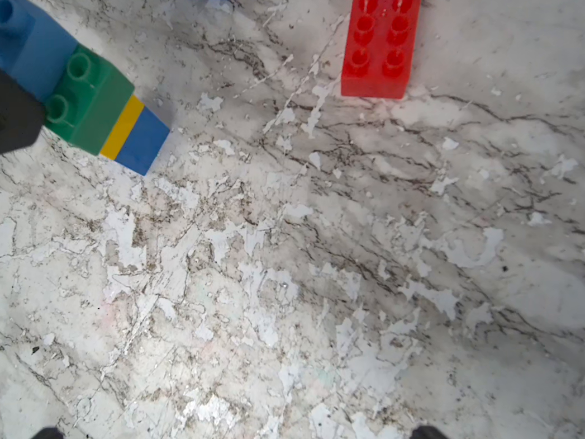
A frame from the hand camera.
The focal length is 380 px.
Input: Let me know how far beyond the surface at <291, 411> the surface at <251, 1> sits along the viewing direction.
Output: It's 37 mm farther away.
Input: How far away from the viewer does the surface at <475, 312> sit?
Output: Looks like 194 mm.
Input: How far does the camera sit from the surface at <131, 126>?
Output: 186 mm from the camera.
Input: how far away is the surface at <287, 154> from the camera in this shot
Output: That's 215 mm.
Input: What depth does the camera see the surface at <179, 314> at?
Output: It's 209 mm away.
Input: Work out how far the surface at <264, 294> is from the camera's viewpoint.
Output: The surface at <264, 294> sits about 206 mm away.
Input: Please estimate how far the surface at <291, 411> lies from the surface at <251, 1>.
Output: Around 220 mm.
